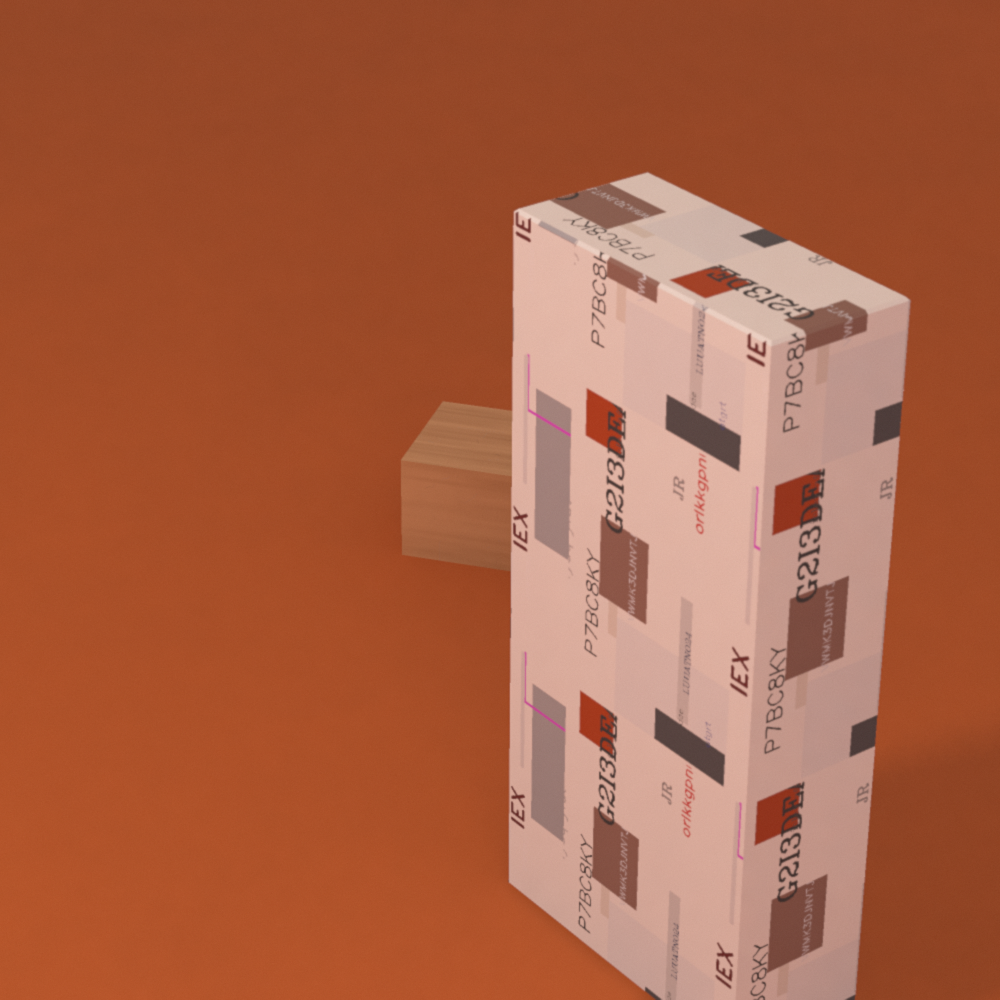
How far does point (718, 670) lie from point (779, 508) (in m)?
0.046

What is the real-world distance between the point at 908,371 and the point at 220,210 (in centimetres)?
28.9

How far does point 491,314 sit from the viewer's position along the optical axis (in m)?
1.043

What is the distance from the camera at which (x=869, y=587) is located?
635 mm

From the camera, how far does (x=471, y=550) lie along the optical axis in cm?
87.8

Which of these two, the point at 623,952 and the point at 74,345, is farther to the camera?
the point at 74,345

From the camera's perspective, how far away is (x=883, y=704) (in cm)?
81.2

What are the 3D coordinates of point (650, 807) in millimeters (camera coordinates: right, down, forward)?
(35, 72, 671)

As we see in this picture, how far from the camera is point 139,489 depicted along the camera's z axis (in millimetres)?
923

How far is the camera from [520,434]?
2.202ft

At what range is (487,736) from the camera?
796 mm

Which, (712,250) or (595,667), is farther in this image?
(595,667)

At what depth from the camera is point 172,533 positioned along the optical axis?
89.7cm

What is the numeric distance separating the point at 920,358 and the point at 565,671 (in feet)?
1.196

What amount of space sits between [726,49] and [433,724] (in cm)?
57.3

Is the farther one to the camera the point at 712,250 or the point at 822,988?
the point at 822,988

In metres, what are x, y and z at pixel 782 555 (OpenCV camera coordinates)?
(0.060, 0.012, 0.613)
